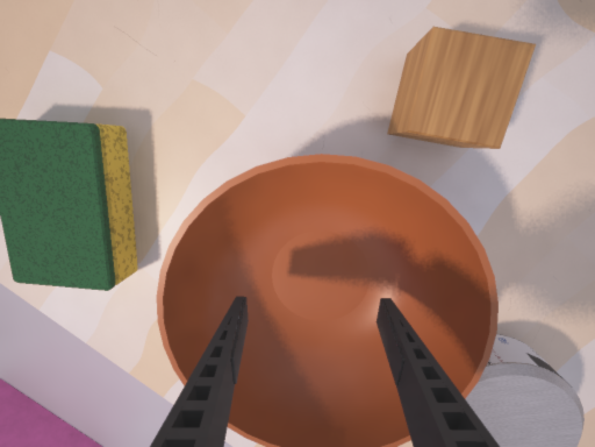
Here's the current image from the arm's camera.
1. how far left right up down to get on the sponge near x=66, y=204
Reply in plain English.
The move is 12.9 cm to the left and 4.5 cm up.
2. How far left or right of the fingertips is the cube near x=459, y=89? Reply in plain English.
5.8 cm to the right, more or less.
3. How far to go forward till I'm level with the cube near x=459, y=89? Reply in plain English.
I'd say 1.7 cm.
